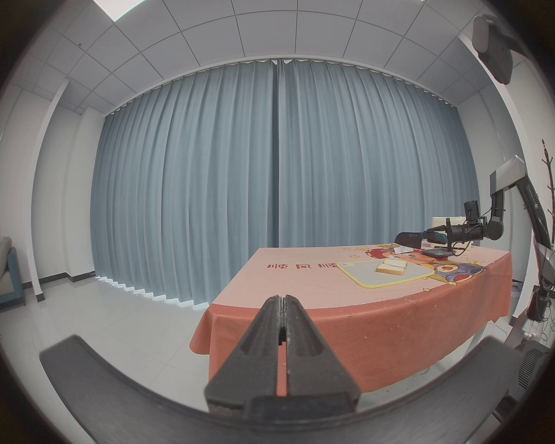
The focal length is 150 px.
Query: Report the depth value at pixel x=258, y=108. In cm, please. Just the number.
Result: 106.7
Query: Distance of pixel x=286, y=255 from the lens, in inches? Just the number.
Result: 25.0
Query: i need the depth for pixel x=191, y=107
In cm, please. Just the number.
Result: 106.5
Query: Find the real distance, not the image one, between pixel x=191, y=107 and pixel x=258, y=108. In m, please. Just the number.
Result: 0.642
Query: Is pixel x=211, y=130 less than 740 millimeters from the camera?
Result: No.
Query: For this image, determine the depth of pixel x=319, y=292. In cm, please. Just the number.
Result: 29.3
